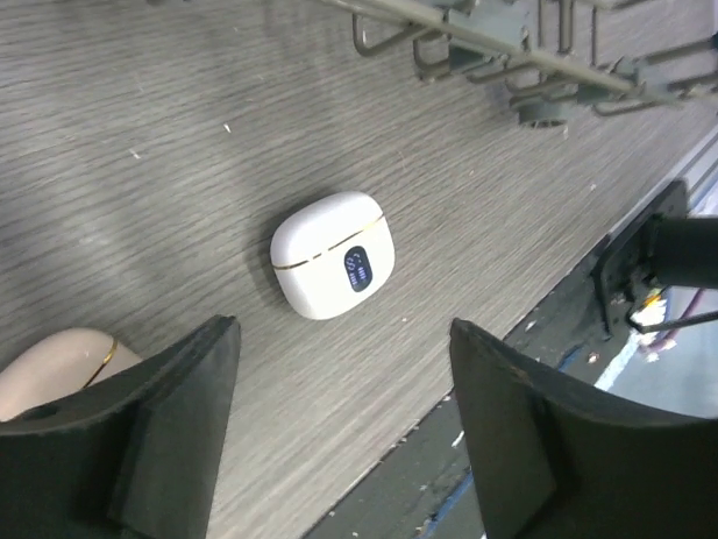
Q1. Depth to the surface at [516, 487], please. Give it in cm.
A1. 9.1

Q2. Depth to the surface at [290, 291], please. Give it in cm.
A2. 17.7

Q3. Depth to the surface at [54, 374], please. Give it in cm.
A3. 12.1

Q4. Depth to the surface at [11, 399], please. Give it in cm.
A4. 11.5

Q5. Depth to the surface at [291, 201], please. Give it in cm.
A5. 18.7

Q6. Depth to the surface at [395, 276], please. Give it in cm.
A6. 22.8

